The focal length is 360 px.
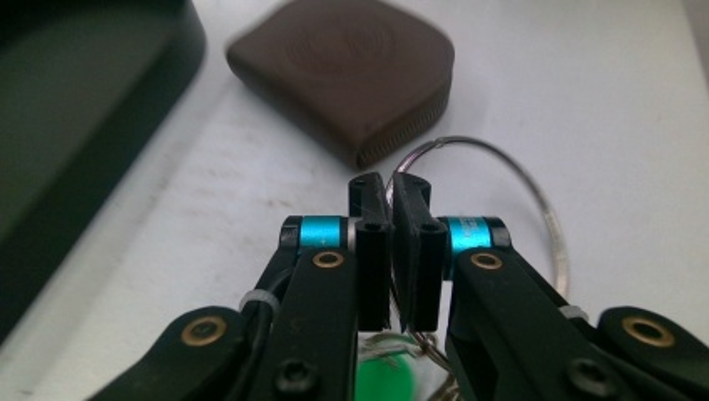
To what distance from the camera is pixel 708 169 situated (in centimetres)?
17.2

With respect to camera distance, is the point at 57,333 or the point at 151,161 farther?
the point at 151,161

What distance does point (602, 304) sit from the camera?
14.1cm

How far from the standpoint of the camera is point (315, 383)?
1.82 inches

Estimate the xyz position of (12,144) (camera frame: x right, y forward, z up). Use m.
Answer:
(-0.181, 0.190, 0.030)

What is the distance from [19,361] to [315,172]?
5.37 inches

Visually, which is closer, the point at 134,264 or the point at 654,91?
the point at 134,264

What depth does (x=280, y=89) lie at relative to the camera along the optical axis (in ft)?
0.570

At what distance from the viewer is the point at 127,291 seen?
0.149 meters

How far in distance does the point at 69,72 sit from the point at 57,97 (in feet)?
0.069

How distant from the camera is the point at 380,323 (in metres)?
0.089

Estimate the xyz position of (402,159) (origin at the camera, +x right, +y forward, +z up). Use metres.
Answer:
(0.023, 0.179, 0.020)

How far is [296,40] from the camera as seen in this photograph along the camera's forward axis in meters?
0.185

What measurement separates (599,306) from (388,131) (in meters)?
0.110

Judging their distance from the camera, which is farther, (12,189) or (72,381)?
(12,189)

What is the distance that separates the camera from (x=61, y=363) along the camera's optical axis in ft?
0.444

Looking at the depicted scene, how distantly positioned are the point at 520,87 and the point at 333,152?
114mm
